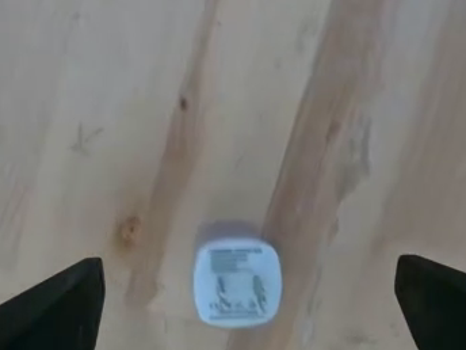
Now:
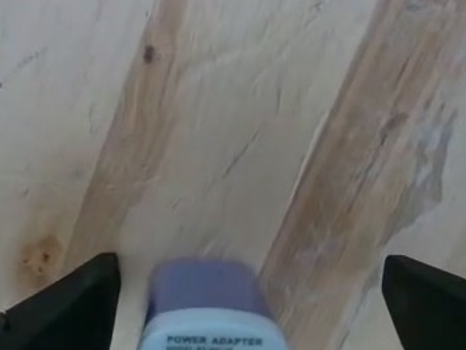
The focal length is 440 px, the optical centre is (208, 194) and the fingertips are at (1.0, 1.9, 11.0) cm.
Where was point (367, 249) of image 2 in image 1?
[328, 207]
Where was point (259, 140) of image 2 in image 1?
[252, 148]
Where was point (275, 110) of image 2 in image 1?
[259, 130]
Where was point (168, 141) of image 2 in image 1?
[199, 153]
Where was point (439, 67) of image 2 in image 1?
[355, 94]
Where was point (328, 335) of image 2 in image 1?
[310, 271]
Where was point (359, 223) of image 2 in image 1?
[320, 192]
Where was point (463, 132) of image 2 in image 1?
[377, 131]
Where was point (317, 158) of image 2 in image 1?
[288, 156]
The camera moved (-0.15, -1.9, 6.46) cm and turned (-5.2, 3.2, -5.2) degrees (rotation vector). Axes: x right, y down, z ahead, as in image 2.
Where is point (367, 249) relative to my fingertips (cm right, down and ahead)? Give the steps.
In image 1: (328, 207)
Lens distortion: small
With the camera's turn undone = (328, 207) rotated by (5.2, -3.2, 5.2) degrees = (302, 177)
Shift in y = 177 − 249 = -72 px
Pixels from centre = 177 − 194 = -17 px
Depth = (focal length × move down − pixels from centre × move ahead) ÷ shift = (440 × (-1.9) − (-17) × 6.46) ÷ (-72) = (-836 − (-109.82)) ÷ (-72) = -726.18 ÷ (-72) = 10.1 cm
Right of the camera = (x − centre x) × depth ÷ focal length = (367 − 208) × 10.1 ÷ 440 = 3.6 cm
Down from the camera = (y − centre y) × depth ÷ focal length = (249 − 194) × 10.1 ÷ 440 = 1.3 cm
From the fingertips = (right, down, depth) − fingertips = (3.6, 1.3, 10.1) − (1.0, 1.9, 11.0) = (2.6, -0.6, -0.9) cm
Would the fingertips close on that exact spot? maybe
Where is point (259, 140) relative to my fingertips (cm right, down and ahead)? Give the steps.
In image 1: (252, 148)
Lens distortion: small
With the camera's turn undone = (252, 148) rotated by (5.2, -3.2, 5.2) degrees = (234, 111)
Shift in y = 111 − 140 = -29 px
Pixels from centre = 111 − 194 = -83 px
Depth = (focal length × move down − pixels from centre × move ahead) ÷ shift = (440 × (-1.9) − (-83) × 6.46) ÷ (-29) = (-836 − (-536.18)) ÷ (-29) = -299.82 ÷ (-29) = 10.3 cm
Right of the camera = (x − centre x) × depth ÷ focal length = (259 − 208) × 10.3 ÷ 440 = 1.2 cm
Down from the camera = (y − centre y) × depth ÷ focal length = (140 − 194) × 10.3 ÷ 440 = -1.3 cm
From the fingertips = (right, down, depth) − fingertips = (1.2, -1.3, 10.3) − (1.0, 1.9, 11.0) = (0.2, -3.2, -0.7) cm
Would the fingertips close on that exact spot? no
